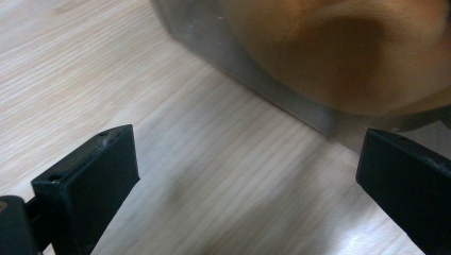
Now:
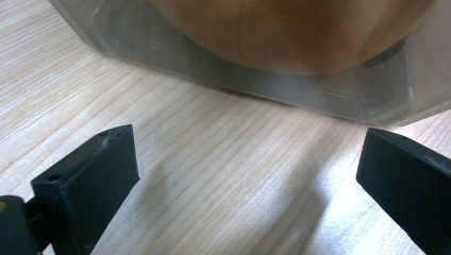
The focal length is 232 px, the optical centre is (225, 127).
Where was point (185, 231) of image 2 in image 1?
[274, 188]
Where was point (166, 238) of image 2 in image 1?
[259, 193]
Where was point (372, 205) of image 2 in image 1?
hidden
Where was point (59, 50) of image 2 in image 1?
[156, 34]
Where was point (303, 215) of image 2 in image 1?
hidden
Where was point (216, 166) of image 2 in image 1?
[297, 137]
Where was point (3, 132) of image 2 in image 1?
[122, 102]
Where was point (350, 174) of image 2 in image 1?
hidden
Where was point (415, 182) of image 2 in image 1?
on the gripper
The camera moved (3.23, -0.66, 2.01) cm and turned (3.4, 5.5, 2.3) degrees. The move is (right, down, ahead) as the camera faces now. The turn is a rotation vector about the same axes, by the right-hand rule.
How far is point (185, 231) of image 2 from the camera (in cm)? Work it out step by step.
In image 1: (274, 188)
Lens distortion: small
With the camera's turn undone = (274, 188) rotated by (-3.4, -5.5, -2.3) degrees = (254, 200)
Shift in x = 254 − 185 = 69 px
Pixels from centre = 254 − 225 = 29 px
Depth = (focal length × move right − pixels from centre × move ahead) / shift = (232 × 3.23 − 29 × 2.01) / 69 = (749.36 − 58.29) / 69 = 691.07 / 69 = 10.0 cm
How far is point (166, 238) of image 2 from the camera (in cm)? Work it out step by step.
In image 1: (259, 193)
Lens distortion: small
With the camera's turn undone = (259, 193) rotated by (-3.4, -5.5, -2.3) degrees = (240, 206)
Shift in x = 240 − 166 = 74 px
Pixels from centre = 240 − 225 = 15 px
Depth = (focal length × move right − pixels from centre × move ahead) / shift = (232 × 3.23 − 15 × 2.01) / 74 = (749.36 − 30.15) / 74 = 719.21 / 74 = 9.7 cm
